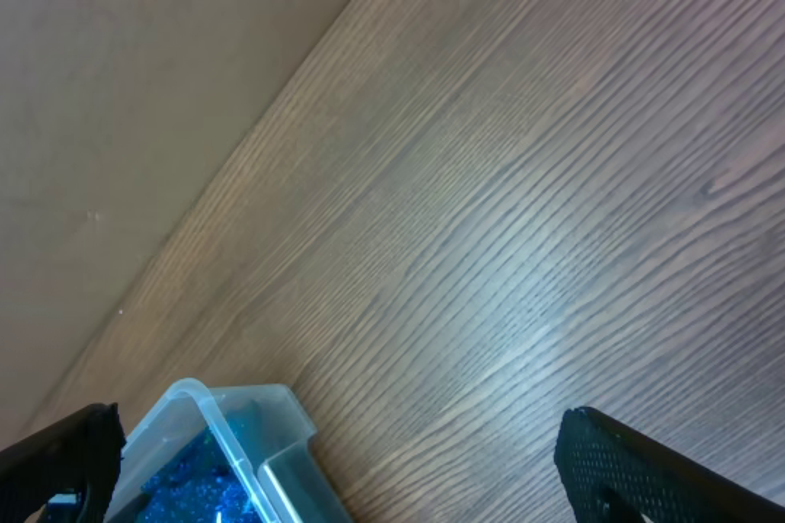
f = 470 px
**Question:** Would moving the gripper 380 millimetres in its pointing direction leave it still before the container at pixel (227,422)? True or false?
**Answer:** False.

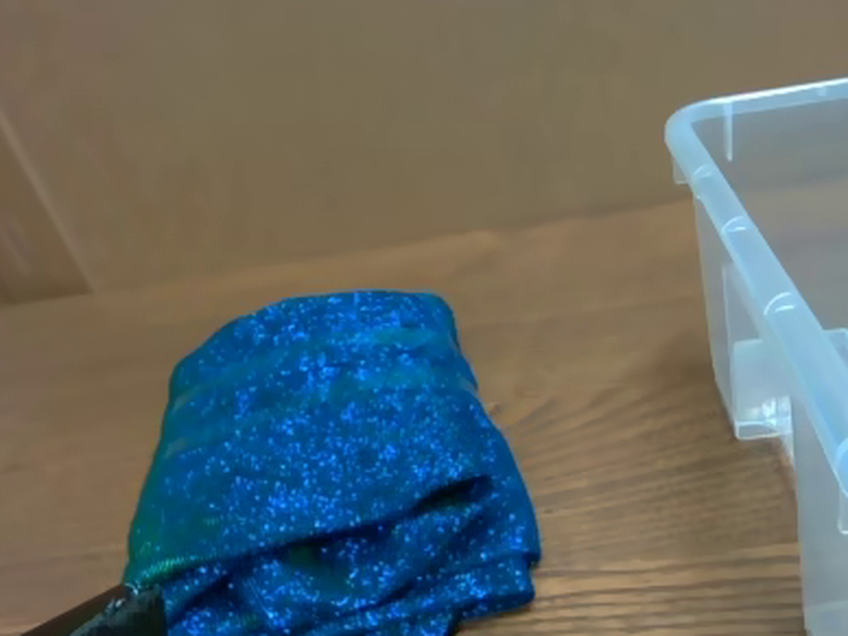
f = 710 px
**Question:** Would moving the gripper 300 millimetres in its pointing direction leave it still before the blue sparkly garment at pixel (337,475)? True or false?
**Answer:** False.

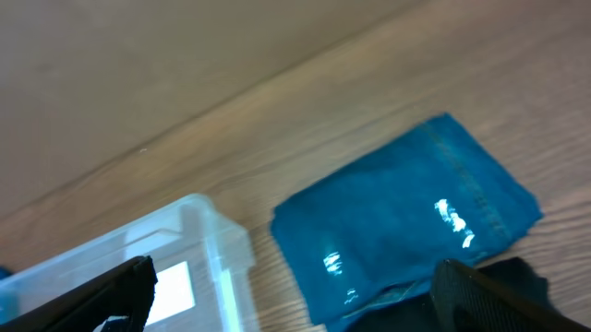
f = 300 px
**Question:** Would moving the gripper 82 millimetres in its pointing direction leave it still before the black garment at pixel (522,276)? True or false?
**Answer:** True.

